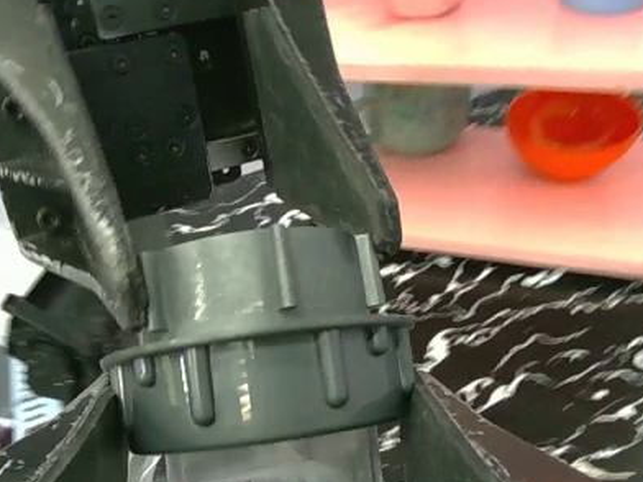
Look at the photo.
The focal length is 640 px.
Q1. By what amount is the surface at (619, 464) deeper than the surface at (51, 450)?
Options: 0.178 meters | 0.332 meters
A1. 0.332 meters

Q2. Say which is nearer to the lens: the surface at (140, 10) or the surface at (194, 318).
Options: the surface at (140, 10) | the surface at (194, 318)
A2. the surface at (194, 318)

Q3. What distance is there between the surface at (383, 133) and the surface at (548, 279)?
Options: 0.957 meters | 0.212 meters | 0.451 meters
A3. 0.212 meters

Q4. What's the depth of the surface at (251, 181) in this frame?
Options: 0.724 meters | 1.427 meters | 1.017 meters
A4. 0.724 meters

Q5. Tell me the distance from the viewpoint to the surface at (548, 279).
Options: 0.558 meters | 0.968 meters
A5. 0.558 meters

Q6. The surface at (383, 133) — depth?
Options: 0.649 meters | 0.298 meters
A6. 0.649 meters

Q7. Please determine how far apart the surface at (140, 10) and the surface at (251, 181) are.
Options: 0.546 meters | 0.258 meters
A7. 0.546 meters

